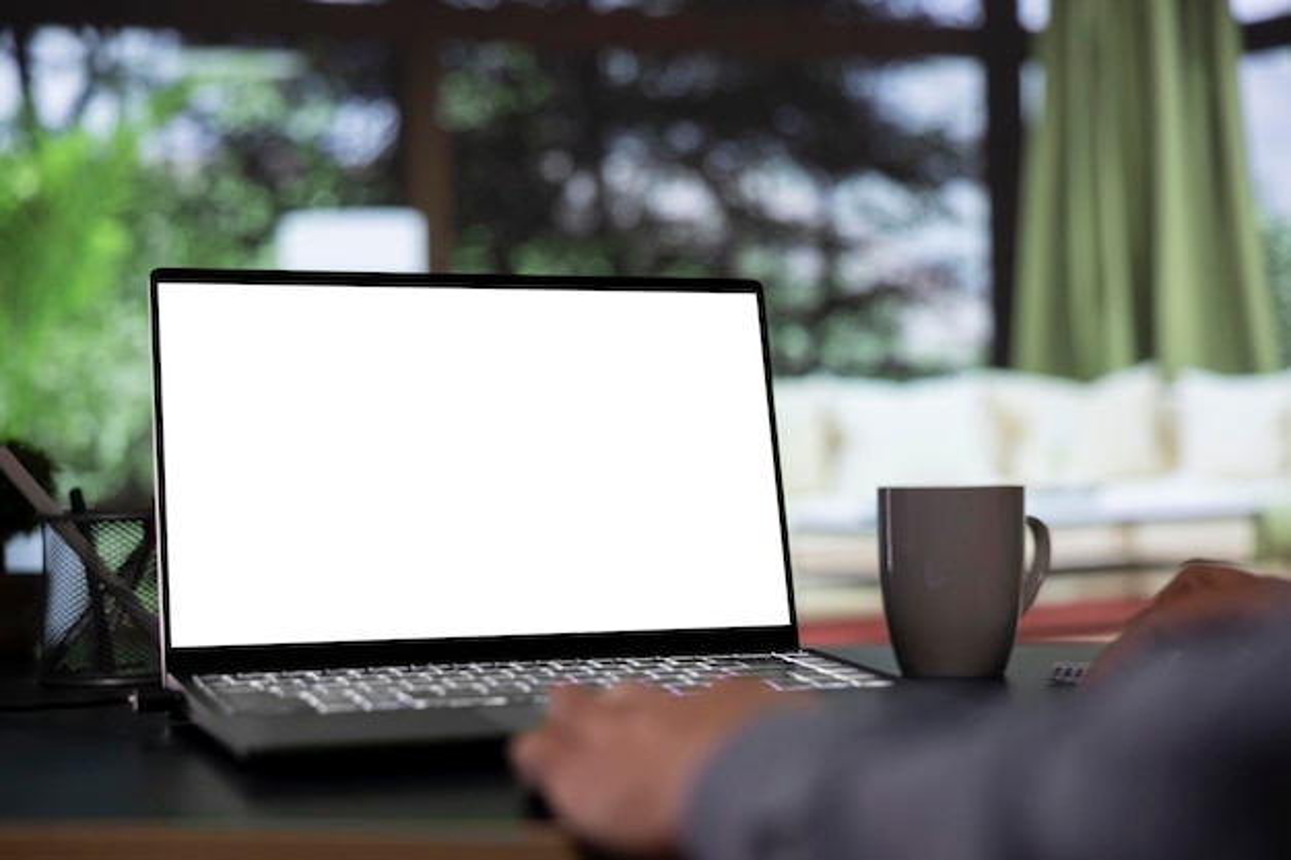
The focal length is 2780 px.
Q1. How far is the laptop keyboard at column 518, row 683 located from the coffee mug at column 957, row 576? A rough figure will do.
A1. 0.3 m

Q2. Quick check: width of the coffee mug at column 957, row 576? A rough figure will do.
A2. 0.1 m

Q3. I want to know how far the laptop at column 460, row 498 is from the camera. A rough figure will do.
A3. 1.6 m

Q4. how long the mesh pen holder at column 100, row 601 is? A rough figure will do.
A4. 0.1 m

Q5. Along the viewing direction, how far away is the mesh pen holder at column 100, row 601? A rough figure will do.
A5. 1.6 m

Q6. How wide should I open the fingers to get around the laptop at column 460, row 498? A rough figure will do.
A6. 0.3 m

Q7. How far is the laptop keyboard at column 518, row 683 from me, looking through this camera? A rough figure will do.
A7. 1.4 m

